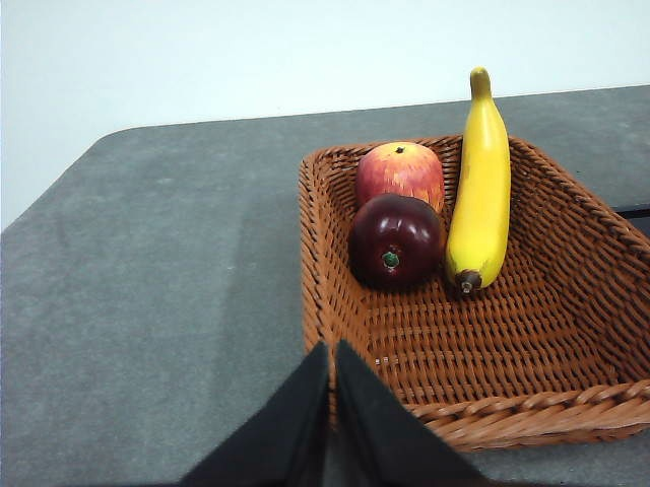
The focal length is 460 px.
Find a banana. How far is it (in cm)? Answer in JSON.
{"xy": [477, 240], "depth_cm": 29.3}
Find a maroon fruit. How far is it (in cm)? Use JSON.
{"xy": [396, 242], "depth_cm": 29.0}
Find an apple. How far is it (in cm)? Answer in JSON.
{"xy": [400, 167], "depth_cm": 33.2}
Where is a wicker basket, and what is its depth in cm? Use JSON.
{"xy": [535, 360], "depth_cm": 26.0}
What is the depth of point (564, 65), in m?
0.711
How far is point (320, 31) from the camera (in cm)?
64.8
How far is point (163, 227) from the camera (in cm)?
42.6
